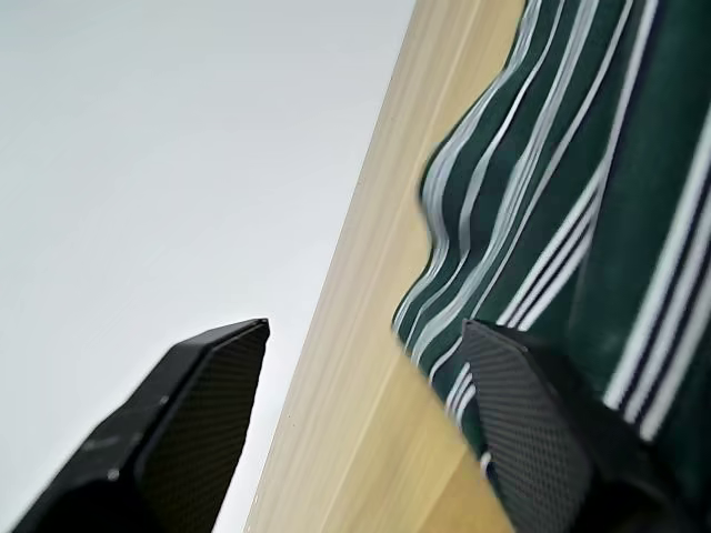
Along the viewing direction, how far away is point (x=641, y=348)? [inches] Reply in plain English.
Point (x=641, y=348) is at a depth of 3.0 in.

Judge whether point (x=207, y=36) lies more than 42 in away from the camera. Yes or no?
no

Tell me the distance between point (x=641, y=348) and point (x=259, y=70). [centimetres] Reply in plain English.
The estimated distance from point (x=259, y=70) to point (x=641, y=348) is 58.6 cm.

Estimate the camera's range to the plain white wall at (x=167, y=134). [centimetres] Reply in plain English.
Relative to the camera, the plain white wall at (x=167, y=134) sits at a depth of 50.8 cm.

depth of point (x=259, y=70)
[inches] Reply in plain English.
In this image, the depth of point (x=259, y=70) is roughly 19.9 in.

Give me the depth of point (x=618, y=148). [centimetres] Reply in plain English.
Measured from the camera, point (x=618, y=148) is 9.5 cm away.

